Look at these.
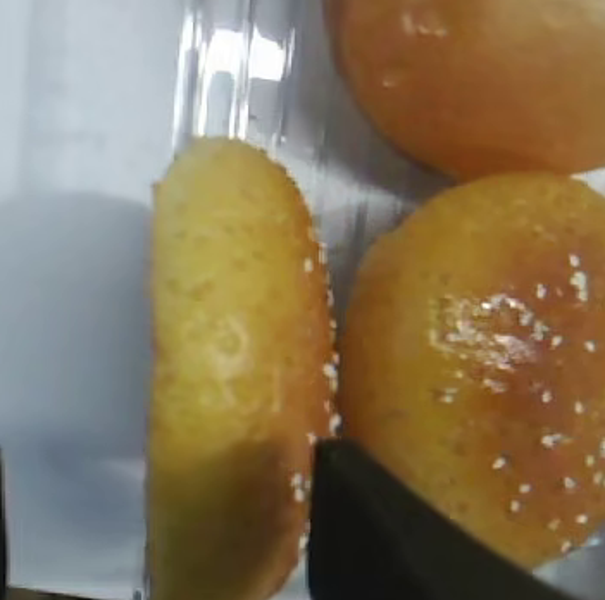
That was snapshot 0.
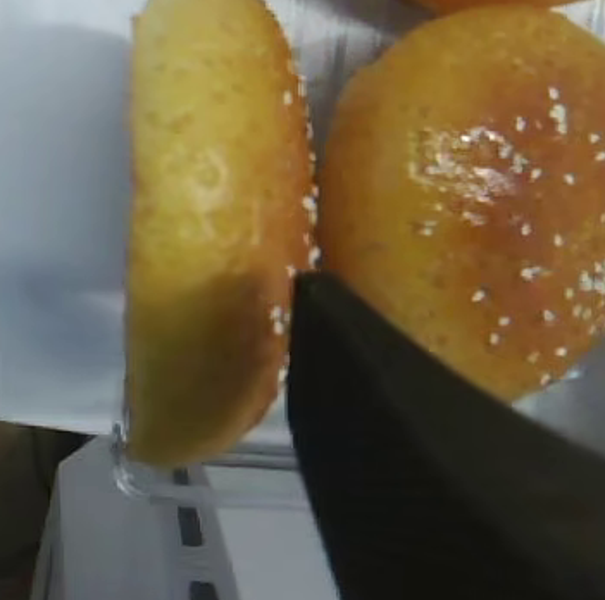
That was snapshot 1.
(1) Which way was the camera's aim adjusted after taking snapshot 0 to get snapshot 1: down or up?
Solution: down
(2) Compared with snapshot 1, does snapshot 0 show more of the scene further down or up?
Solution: up
